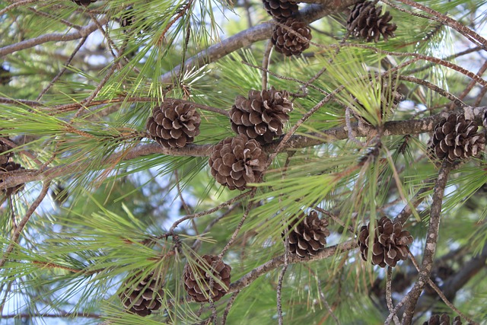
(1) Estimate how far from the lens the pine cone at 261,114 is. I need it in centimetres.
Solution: 87.1cm
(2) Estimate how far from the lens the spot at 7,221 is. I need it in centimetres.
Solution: 110.3cm
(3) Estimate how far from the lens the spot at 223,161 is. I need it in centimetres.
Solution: 82.8cm
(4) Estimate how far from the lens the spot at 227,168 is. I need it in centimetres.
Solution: 82.8cm
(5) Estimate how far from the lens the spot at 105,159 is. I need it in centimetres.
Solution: 92.2cm
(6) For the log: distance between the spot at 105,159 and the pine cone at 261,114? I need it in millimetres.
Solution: 189mm
